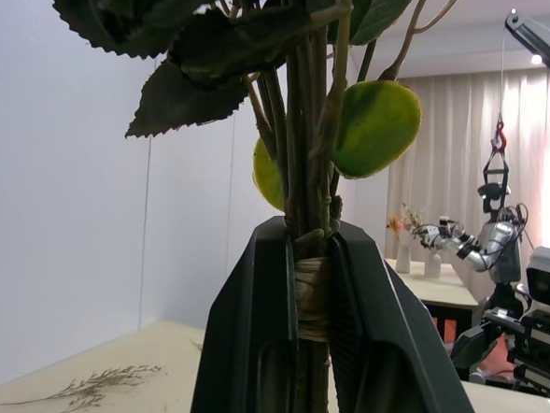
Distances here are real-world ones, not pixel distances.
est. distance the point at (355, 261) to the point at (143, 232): 71cm
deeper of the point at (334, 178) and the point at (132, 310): the point at (132, 310)
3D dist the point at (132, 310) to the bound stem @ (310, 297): 73cm
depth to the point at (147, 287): 75cm
